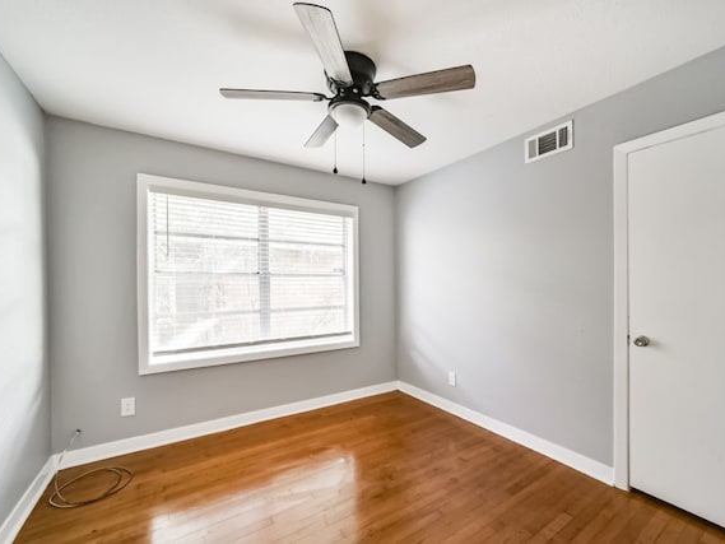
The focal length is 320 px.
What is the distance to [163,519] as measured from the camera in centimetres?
180

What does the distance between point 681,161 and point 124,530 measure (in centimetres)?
363

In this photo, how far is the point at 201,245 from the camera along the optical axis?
2.86 m

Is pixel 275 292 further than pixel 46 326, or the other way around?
pixel 275 292

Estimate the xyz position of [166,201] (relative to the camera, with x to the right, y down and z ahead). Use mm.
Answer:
(-1643, -590, 2729)

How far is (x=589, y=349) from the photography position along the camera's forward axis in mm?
2146

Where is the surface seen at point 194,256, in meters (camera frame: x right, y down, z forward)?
(-1.46, -0.14, 2.82)

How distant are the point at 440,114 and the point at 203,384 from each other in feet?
9.53

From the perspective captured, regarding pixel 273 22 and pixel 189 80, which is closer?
pixel 273 22

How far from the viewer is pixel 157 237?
106 inches

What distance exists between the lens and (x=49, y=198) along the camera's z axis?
2317mm

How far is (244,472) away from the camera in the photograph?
2253mm

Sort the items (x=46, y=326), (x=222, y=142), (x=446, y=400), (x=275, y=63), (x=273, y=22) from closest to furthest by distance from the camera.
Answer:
(x=273, y=22), (x=275, y=63), (x=46, y=326), (x=222, y=142), (x=446, y=400)

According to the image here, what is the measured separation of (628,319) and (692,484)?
0.92m

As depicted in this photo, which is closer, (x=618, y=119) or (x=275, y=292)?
(x=618, y=119)

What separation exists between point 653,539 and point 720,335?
3.58ft

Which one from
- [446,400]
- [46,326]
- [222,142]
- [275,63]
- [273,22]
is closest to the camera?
[273,22]

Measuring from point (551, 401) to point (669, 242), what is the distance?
1322 millimetres

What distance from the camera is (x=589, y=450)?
6.97ft

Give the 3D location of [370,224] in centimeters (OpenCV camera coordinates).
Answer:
(10, -56, 380)

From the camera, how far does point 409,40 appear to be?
1588 millimetres

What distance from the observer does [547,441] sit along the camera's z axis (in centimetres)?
237

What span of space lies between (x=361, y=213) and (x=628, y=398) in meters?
2.85
